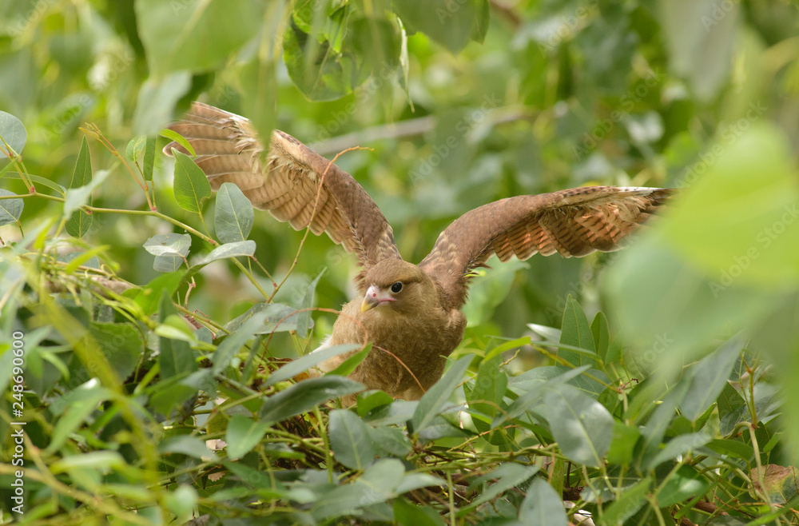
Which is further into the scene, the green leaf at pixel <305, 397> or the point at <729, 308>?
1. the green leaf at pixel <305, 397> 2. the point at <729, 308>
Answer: 1.
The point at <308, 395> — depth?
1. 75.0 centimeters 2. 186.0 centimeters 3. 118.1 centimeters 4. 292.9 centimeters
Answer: 1.
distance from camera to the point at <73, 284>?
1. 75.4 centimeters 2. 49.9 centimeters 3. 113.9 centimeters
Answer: 1.
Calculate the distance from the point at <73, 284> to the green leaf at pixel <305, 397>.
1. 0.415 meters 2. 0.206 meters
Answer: 2.
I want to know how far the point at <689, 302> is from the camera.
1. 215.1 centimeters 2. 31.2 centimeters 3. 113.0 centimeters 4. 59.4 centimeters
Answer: 4.
